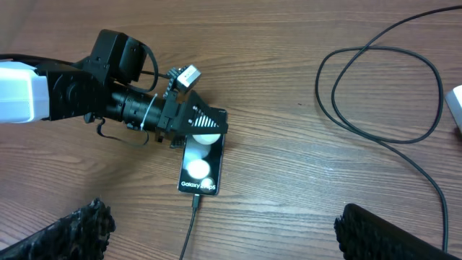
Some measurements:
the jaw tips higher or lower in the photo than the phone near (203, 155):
lower
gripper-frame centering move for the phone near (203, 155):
left 49 mm and down 149 mm
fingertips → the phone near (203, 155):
334 mm
